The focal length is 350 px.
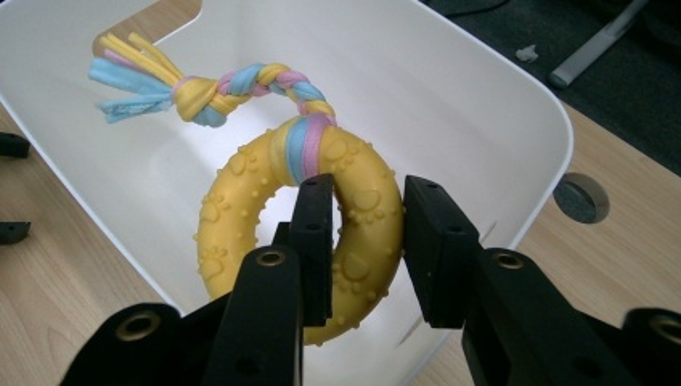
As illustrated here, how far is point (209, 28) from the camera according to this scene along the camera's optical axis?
0.885 ft

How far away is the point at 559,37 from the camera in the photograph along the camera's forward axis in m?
1.32

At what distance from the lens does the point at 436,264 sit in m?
0.08

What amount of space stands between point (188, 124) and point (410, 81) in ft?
0.67

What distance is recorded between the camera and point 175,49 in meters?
0.26

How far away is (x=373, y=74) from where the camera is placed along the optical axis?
24.8 centimetres

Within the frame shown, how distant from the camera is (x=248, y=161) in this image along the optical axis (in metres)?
0.12

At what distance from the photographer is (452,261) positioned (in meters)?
0.07

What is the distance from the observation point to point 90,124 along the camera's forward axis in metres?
0.24

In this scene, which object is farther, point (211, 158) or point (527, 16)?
point (527, 16)

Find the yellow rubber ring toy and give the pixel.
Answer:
[354, 217]

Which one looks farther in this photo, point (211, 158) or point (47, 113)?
point (211, 158)

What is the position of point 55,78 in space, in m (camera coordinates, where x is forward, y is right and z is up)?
(0.211, -0.173, 0.070)

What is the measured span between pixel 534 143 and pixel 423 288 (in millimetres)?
132

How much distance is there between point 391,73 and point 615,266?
244mm

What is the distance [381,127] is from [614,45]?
152.9 centimetres

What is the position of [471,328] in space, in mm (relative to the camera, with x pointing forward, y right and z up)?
(75, 28, -29)

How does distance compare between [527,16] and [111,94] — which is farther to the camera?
[527,16]
